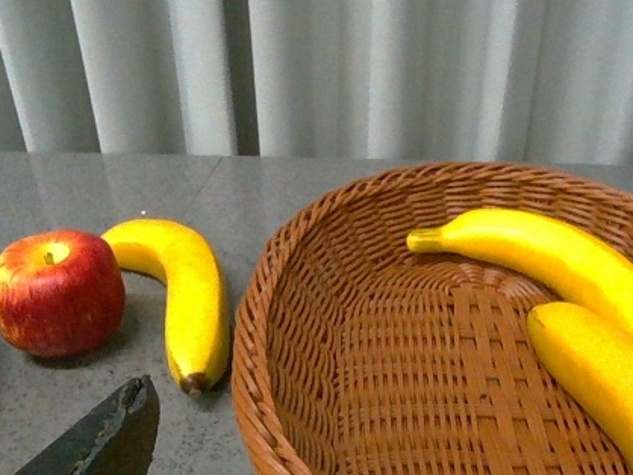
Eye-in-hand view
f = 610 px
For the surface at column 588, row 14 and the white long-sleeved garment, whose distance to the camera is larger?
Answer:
no white long-sleeved garment visible
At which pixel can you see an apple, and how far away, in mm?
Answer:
column 55, row 294, 329mm
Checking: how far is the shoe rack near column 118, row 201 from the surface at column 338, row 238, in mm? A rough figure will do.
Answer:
not in view
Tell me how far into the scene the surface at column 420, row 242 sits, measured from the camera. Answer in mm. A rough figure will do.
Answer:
roughly 399mm
